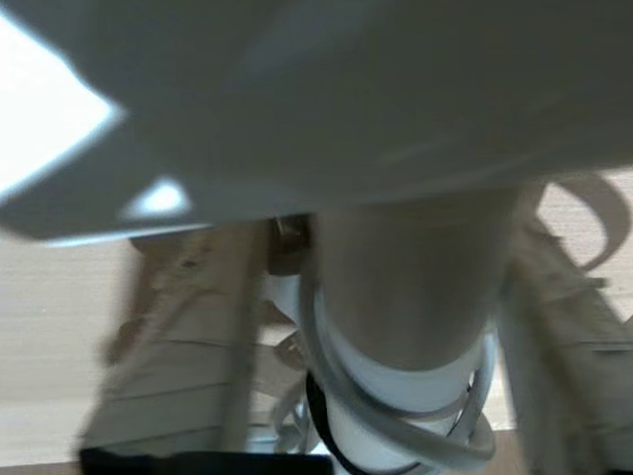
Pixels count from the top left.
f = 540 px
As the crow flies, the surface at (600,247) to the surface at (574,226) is 1.7 cm.
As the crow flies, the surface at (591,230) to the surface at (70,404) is 19.9 cm.
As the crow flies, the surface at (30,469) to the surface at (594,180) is 26.1 cm.
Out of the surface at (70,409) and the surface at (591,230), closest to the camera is the surface at (591,230).
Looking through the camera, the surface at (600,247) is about 17.5 cm away.
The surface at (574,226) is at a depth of 16.6 cm.
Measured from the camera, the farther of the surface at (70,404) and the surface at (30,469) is the surface at (30,469).
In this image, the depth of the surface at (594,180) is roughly 15.3 cm.
